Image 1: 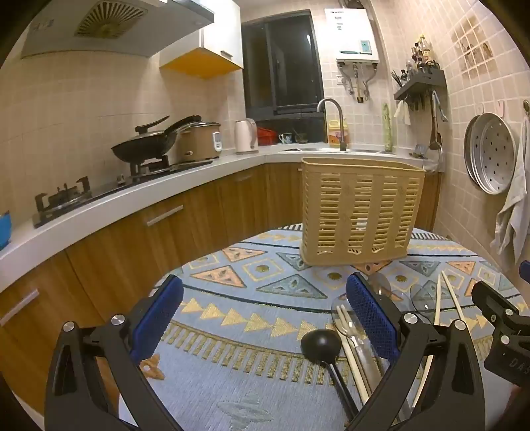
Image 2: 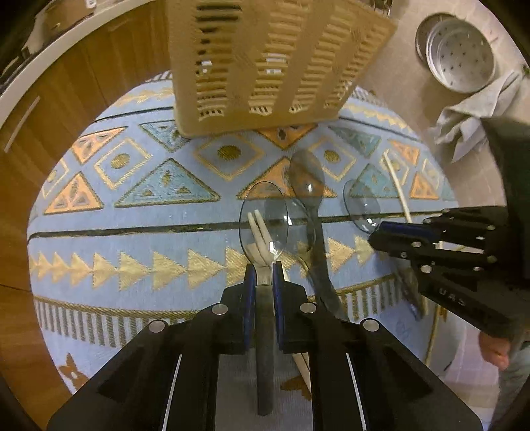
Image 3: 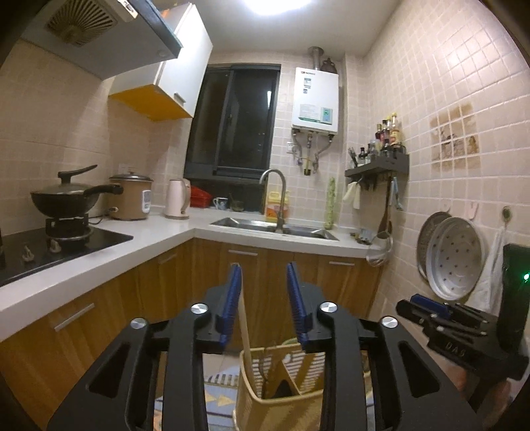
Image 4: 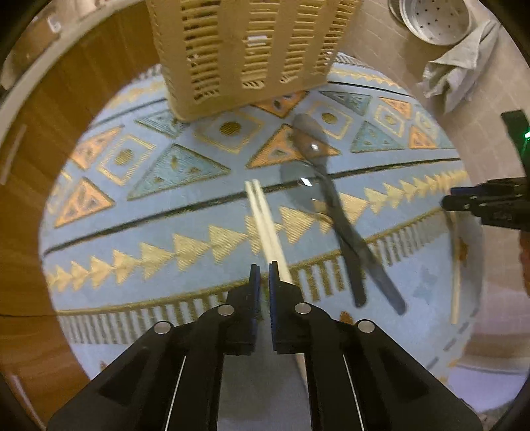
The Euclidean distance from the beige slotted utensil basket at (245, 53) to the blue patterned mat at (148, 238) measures 16 centimetres.
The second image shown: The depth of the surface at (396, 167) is 22 centimetres.
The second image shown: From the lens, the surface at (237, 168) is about 17 centimetres away.
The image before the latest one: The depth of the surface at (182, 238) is 86 centimetres.
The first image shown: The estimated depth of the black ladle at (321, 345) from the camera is 15 centimetres.
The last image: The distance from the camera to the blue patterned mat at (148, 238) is 13 centimetres.
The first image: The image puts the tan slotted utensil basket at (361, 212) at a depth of 25 centimetres.
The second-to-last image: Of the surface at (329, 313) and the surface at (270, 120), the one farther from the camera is the surface at (270, 120).
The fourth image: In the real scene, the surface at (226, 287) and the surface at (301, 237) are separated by 6 centimetres, point to point.
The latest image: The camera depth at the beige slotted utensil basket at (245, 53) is 12 centimetres.
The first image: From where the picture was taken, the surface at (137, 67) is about 77 centimetres away.
